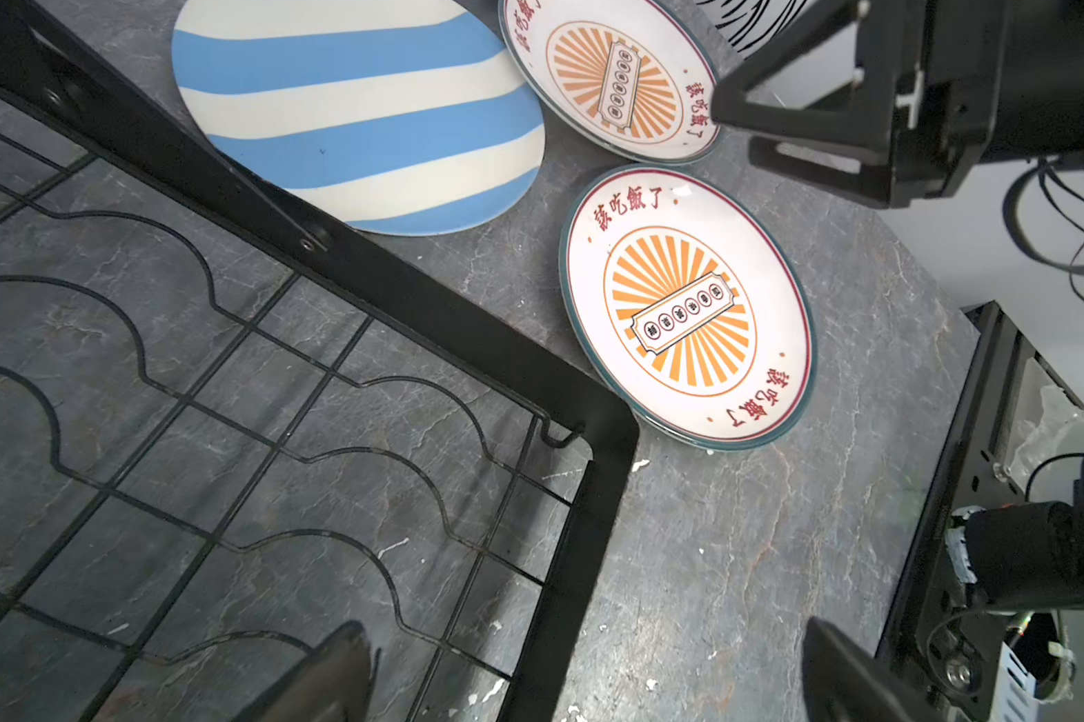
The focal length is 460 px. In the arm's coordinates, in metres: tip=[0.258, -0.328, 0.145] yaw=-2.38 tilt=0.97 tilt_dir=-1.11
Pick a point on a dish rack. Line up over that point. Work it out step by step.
Dish rack: at (250, 426)
Spot straight below the gripper: (472, 618)
Offset right in the picture ≈ -0.101 m
Offset up in the picture ≈ 0.070 m
Picture right, in the arm's axes = (cos(yaw), sin(yaw)) = (cos(-2.38), sin(-2.38)) = (-0.724, -0.690)
Picture up, in the arm's axes = (-sin(yaw), cos(yaw)) = (0.690, -0.724)
Move = offset right · picture right + offset up · picture up = -0.101 · (-0.724, -0.690) + 0.070 · (0.690, -0.724) = (0.121, 0.019) m
Goal = tip + move = (0.258, -0.328) + (0.121, 0.019) = (0.379, -0.309) m
Length of the move = √(0.121² + 0.019²) = 0.122 m
Lined up already (within 0.02 m)? 0.122 ≥ 0.02, so no
